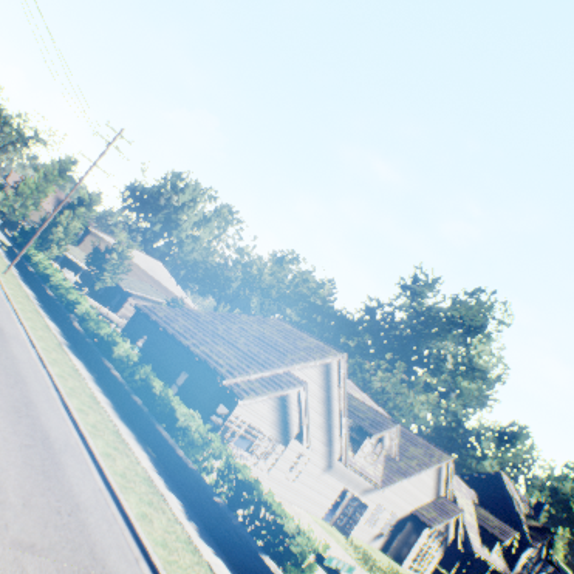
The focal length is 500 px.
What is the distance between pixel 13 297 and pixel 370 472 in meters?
22.6

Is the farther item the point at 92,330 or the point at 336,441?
the point at 336,441

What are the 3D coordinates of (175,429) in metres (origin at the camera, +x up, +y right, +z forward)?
(-5.20, -4.14, 17.78)

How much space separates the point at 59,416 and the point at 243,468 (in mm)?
6042

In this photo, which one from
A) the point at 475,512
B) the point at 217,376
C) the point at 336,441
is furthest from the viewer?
the point at 475,512

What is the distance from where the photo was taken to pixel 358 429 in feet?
95.7

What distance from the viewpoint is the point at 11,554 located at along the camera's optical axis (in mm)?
7032

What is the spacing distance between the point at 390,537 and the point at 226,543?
24073 mm

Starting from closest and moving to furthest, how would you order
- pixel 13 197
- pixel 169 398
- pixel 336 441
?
pixel 169 398 < pixel 336 441 < pixel 13 197

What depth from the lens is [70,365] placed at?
19.7 metres

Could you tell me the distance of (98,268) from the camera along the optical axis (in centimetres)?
4563

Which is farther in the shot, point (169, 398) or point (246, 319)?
point (246, 319)

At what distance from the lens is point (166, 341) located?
83.6 feet

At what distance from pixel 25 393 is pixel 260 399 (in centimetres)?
982

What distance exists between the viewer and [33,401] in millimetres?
13393

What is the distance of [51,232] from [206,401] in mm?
29275

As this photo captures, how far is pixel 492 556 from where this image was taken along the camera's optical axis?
148 ft

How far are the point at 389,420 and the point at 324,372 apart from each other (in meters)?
7.41

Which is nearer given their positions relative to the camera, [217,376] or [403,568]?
[217,376]

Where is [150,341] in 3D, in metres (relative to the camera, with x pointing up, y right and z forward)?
(-2.95, -7.49, 26.30)

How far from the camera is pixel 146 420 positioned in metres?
17.9

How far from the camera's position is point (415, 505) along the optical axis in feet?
113

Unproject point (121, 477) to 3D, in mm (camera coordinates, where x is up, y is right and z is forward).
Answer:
(-4980, -4370, 12595)
